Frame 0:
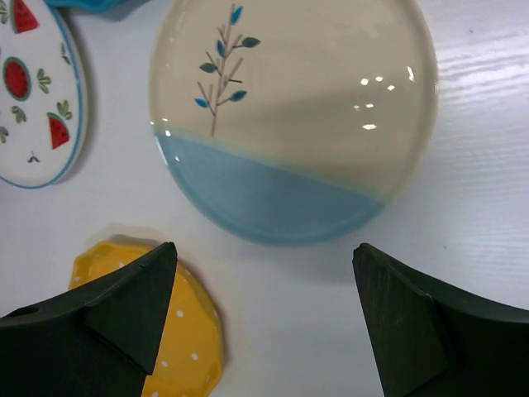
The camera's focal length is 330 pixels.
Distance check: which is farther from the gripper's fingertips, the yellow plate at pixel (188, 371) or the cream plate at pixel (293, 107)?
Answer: The yellow plate
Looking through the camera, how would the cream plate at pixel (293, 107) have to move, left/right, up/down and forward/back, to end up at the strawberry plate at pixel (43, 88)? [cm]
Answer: Left 23.4 centimetres, then up 4.3 centimetres, then forward 8.3 centimetres
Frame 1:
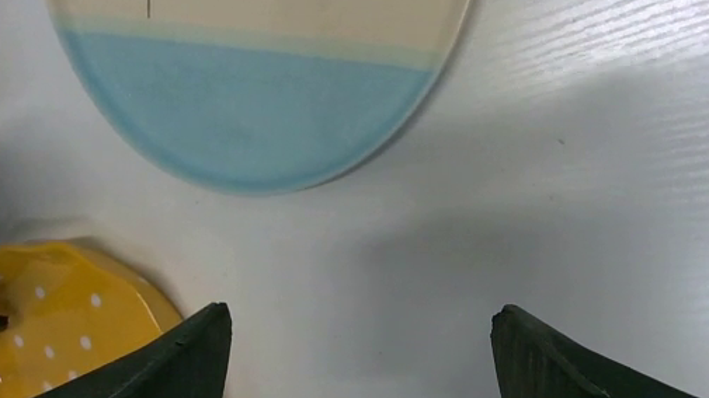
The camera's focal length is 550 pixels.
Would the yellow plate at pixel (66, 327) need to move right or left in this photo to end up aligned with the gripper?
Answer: Right
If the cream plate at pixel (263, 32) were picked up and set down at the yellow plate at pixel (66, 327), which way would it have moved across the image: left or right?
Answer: Left
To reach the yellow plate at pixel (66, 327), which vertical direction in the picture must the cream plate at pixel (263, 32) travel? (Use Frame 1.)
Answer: Down
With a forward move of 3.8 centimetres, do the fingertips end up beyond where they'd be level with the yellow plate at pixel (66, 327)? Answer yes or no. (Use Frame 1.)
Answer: No
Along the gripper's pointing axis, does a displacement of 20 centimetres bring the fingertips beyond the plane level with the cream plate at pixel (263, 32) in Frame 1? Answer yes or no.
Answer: Yes
